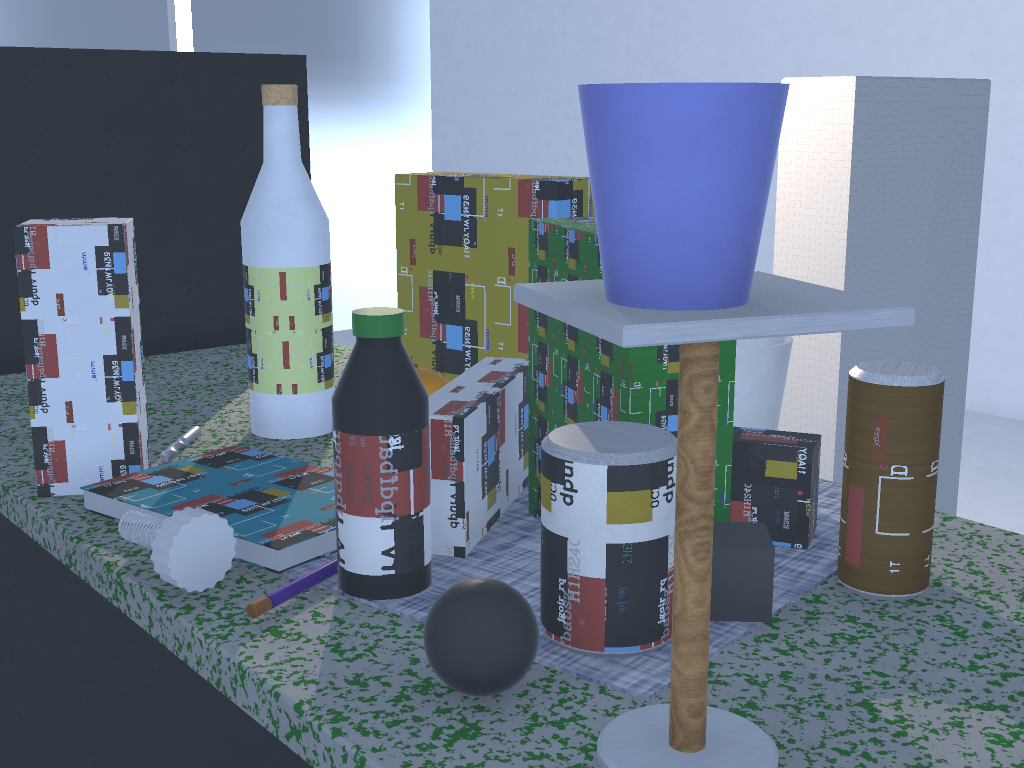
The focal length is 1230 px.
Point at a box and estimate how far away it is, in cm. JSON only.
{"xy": [82, 350], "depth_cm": 89.2}
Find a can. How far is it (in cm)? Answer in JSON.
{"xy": [890, 478], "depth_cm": 69.6}
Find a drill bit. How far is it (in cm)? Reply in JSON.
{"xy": [181, 443], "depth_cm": 102.9}
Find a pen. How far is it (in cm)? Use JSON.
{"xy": [292, 589], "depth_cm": 71.0}
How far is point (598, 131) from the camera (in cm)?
45.1
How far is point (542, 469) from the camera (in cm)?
64.1
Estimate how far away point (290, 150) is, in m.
1.039
